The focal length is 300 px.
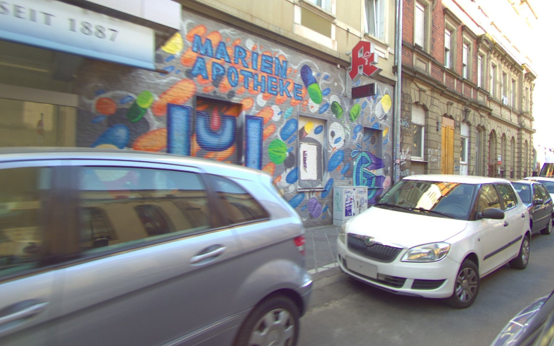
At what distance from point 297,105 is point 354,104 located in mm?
2262

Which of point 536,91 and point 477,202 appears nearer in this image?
point 477,202

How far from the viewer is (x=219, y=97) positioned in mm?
5720

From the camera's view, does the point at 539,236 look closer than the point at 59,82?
No

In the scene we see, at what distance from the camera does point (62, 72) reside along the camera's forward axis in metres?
3.90

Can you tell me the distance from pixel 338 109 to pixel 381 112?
2127 millimetres

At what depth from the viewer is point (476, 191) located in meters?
4.05

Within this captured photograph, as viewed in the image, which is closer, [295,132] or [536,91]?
[295,132]

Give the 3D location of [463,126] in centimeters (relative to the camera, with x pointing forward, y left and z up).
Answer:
(1377, -847, 204)

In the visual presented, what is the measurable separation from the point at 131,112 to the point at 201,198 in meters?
2.93

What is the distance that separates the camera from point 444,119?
12448 mm

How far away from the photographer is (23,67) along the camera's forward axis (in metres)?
4.44

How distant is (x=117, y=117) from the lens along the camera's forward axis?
464cm

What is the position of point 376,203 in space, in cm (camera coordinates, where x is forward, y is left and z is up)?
(484, -160, -46)

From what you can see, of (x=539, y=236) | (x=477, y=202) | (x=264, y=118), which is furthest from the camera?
(x=539, y=236)

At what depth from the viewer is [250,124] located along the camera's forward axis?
6.22 meters

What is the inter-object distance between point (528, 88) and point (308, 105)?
21902mm

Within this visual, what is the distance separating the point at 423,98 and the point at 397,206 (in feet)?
26.3

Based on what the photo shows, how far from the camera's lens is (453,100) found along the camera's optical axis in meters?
12.8

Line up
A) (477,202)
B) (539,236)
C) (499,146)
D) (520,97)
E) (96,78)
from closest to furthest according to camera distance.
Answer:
1. (477,202)
2. (96,78)
3. (539,236)
4. (499,146)
5. (520,97)

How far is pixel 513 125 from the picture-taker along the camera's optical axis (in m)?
19.0

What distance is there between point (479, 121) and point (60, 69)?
1716 centimetres

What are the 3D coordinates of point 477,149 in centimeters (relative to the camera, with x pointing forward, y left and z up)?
(1493, -988, 113)
